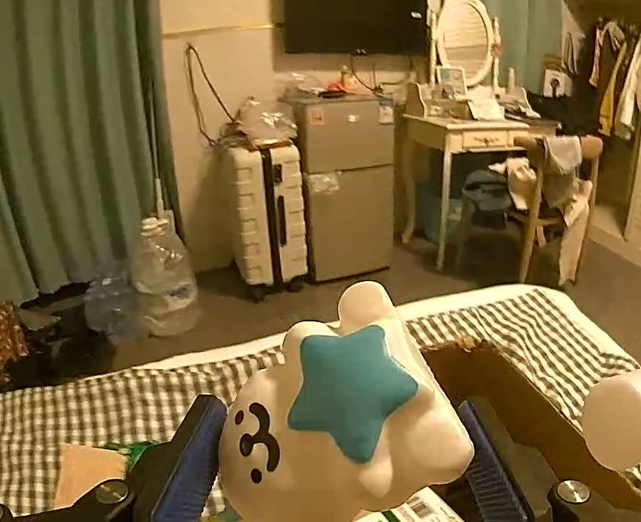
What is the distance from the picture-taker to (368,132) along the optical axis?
1775 millimetres

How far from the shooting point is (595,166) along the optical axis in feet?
5.15

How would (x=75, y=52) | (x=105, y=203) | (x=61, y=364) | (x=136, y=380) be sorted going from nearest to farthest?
(x=136, y=380) → (x=61, y=364) → (x=75, y=52) → (x=105, y=203)

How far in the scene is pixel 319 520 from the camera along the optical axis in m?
0.08

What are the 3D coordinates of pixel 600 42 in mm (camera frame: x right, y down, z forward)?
(1590, -1293, 2015)

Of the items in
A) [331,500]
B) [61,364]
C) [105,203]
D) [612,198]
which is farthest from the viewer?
[612,198]

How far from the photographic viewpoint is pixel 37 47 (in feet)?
4.99

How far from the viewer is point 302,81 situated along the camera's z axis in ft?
6.35

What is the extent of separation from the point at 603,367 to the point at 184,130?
6.005 feet

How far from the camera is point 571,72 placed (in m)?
2.27

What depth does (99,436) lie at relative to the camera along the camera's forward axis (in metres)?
0.47

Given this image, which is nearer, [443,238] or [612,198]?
[443,238]

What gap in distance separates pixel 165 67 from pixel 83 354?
1.22m

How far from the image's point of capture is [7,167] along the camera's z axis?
1.65 m

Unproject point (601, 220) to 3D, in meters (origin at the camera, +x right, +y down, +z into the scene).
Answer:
(1.655, -0.267, 2.296)

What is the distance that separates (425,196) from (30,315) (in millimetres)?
1921

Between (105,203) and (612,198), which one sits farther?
(612,198)

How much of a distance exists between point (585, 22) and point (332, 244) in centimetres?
213.6

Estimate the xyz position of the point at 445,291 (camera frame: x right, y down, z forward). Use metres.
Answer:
(0.528, 0.127, 1.857)

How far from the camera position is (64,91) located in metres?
1.65

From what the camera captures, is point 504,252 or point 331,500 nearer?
point 331,500

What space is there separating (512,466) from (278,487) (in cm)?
4.7

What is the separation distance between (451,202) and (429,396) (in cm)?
204.9
